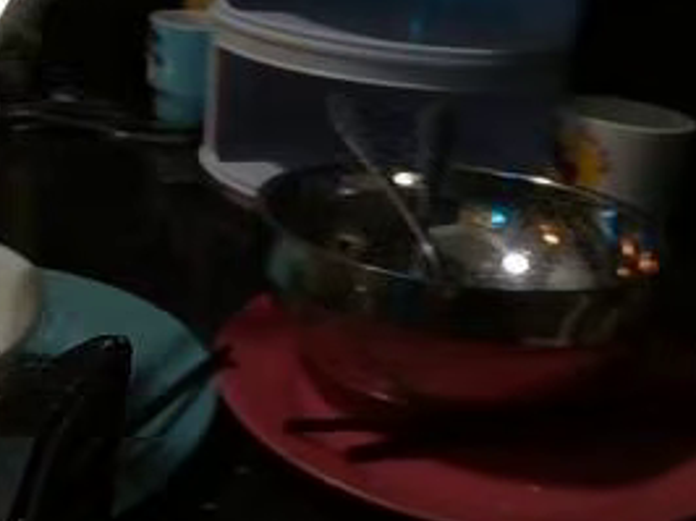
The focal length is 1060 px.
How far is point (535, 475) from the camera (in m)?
0.38
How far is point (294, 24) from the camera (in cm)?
59.3
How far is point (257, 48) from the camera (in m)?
0.60
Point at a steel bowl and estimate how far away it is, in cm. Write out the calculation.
Location: (535, 294)
Edges: (274, 284), (651, 291)
Size in the image = sqrt((651 - 274)^2 + (291 - 284)^2) = 377 px
Real size ≈ 13.7 cm
Distance = focal length * real size / size in the image = 1060 * 13.7 / 377 = 38.5 cm
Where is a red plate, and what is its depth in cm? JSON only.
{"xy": [634, 475], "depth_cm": 38.7}
